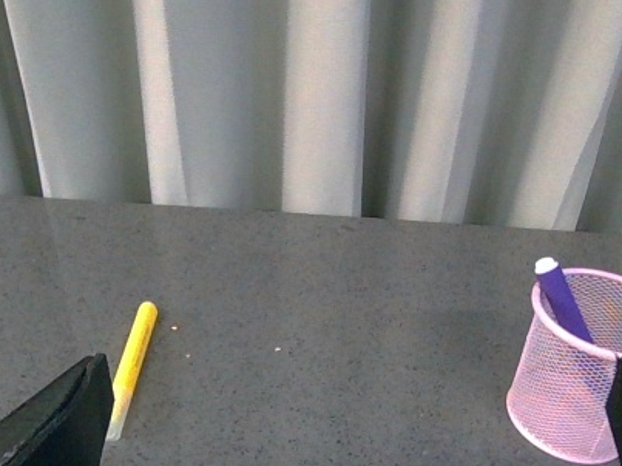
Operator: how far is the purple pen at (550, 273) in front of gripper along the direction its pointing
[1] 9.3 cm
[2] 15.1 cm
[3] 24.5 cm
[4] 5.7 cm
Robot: [3] 24.5 cm
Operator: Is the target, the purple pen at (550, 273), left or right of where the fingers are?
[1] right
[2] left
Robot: [1] right
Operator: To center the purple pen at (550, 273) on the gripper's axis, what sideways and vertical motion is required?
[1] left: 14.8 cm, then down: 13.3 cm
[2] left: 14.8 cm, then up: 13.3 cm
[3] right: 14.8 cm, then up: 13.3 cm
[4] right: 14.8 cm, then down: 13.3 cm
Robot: [4] right: 14.8 cm, then down: 13.3 cm
